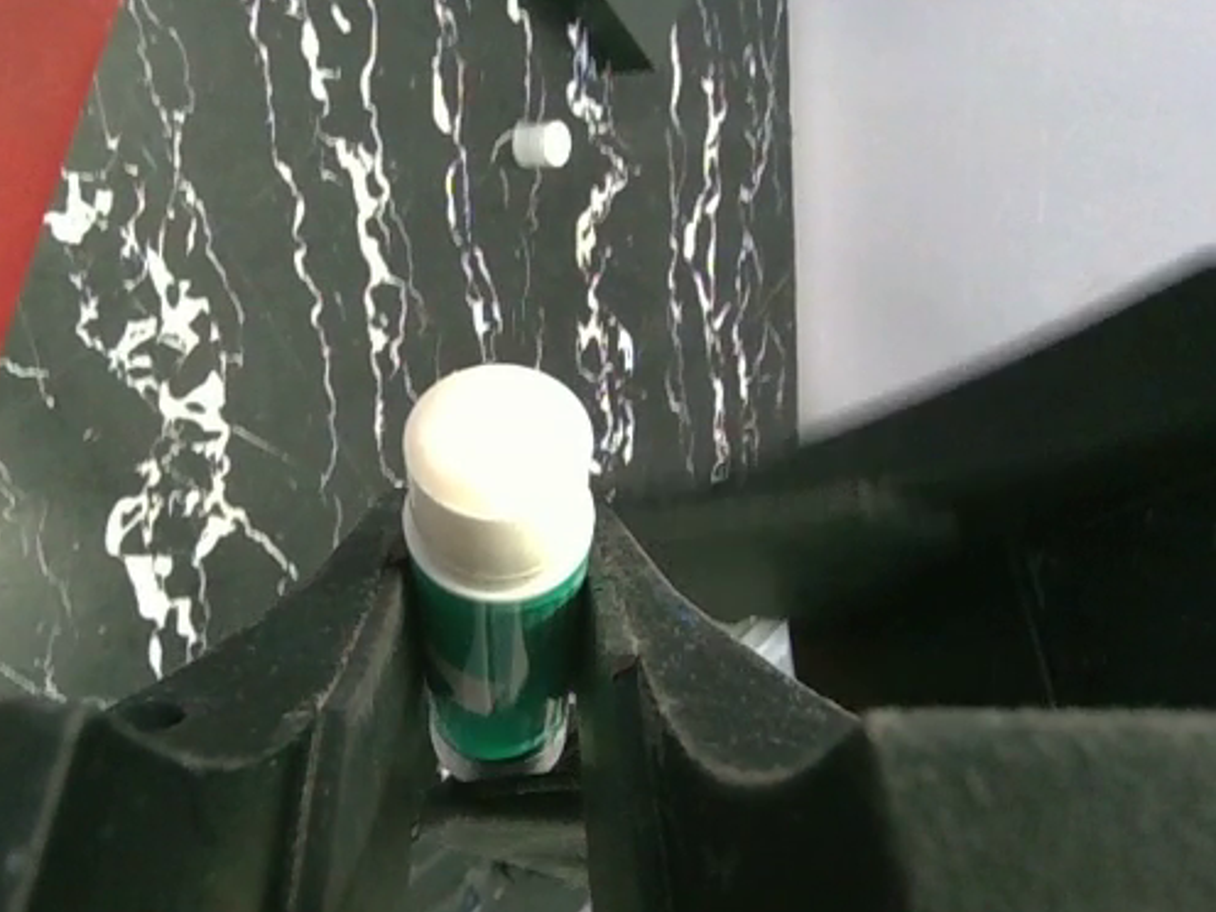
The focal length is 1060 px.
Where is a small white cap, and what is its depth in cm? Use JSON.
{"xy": [538, 136], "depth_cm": 50.8}
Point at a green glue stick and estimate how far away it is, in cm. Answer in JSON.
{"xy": [501, 427], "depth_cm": 9.9}
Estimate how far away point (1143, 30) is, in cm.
62.0
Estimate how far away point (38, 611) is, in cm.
35.6
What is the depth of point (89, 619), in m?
0.372
